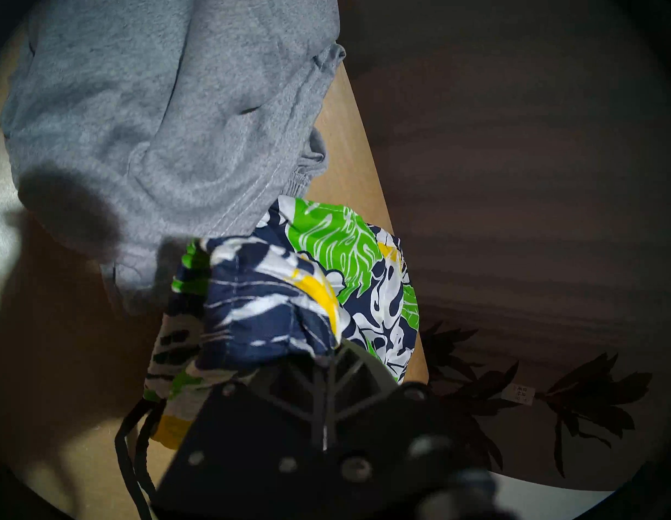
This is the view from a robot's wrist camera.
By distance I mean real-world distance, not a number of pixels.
The Euclidean distance from the spot at pixel (446, 382) to the spot at pixel (216, 77) measures 1292 mm.
Between the spot at pixel (173, 96) and the spot at pixel (495, 83), the one more in the foreground is the spot at pixel (173, 96).
The depth of the spot at pixel (446, 382) is 1109 mm.
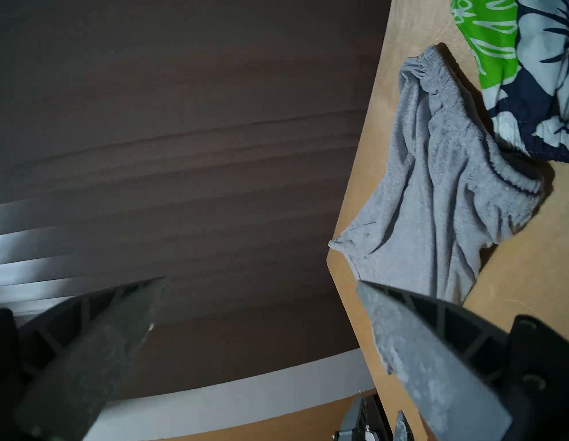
The Euclidean distance from the spot at pixel (79, 29) to the spot at pixel (172, 159) measures 501 mm.
Between the spot at pixel (172, 159) and the spot at pixel (94, 352), the one more in the foreground is the spot at pixel (94, 352).
The depth of the spot at pixel (129, 235) is 1227 mm.
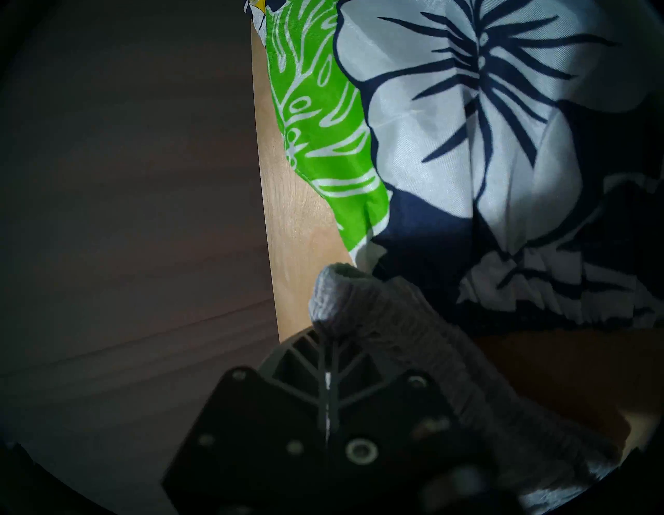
The Euclidean distance from the spot at pixel (223, 322) to the spot at pixel (152, 56) measures 804 mm.
Between the spot at pixel (152, 56) and the spot at pixel (246, 155), the one more in the foreground is the spot at pixel (152, 56).
The depth of the spot at pixel (156, 68) is 510 mm.
